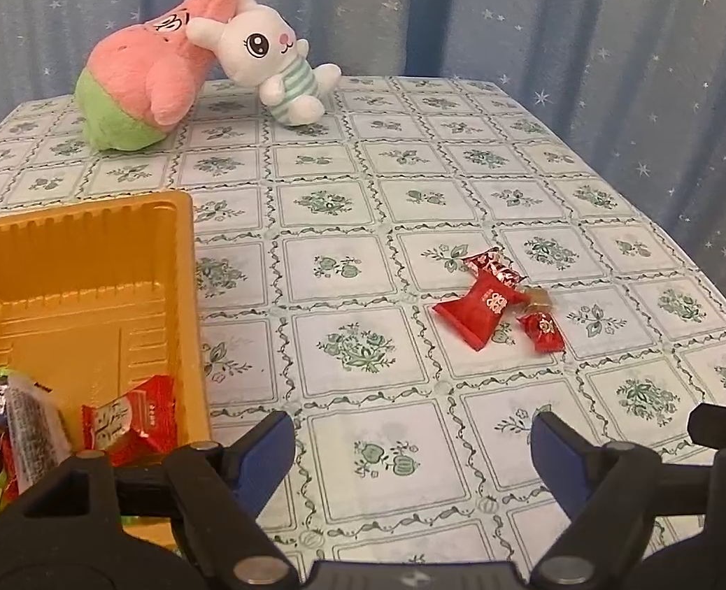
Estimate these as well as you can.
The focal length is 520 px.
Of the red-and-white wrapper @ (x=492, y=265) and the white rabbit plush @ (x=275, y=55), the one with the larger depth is the white rabbit plush.
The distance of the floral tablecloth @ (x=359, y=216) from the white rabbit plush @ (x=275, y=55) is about 234 millimetres.
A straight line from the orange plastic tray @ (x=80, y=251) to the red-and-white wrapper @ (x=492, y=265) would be 331 millimetres long.
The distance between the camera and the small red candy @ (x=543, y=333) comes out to 366 millimetres.
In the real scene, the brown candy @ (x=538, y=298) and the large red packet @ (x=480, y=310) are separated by 61 millimetres, point to point.
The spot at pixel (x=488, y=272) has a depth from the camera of 402 millimetres.
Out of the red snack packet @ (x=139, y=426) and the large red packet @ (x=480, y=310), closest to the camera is the red snack packet.
